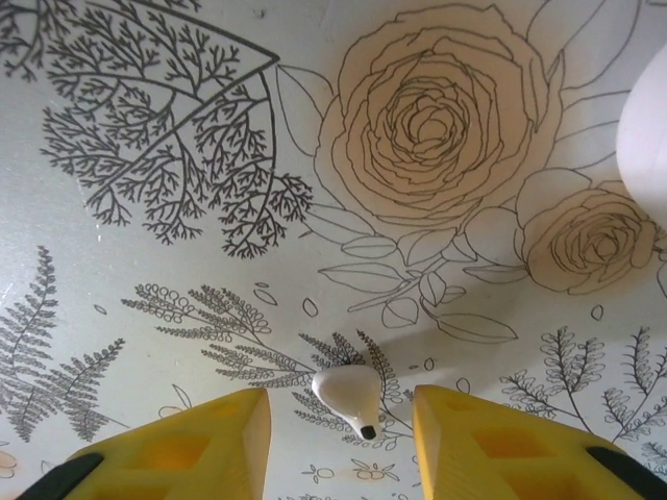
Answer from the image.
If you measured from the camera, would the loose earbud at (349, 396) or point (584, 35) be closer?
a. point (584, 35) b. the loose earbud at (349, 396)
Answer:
a. point (584, 35)
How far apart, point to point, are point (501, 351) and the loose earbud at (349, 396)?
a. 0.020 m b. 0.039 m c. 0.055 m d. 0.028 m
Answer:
b. 0.039 m
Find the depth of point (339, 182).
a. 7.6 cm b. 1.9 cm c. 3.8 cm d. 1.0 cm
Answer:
a. 7.6 cm
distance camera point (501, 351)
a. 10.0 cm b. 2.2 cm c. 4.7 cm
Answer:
a. 10.0 cm
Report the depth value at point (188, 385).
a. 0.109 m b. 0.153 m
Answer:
a. 0.109 m
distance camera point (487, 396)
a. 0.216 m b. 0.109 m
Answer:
b. 0.109 m
